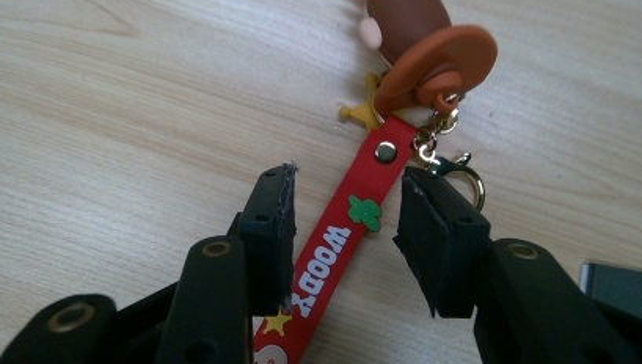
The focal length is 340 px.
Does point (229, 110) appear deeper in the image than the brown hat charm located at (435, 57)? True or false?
True

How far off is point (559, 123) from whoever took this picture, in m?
0.131 meters

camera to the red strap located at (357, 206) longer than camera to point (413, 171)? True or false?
True

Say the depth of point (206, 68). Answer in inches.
5.2 inches

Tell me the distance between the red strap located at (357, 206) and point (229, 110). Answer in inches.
2.4 inches

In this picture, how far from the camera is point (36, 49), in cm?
13.2 centimeters

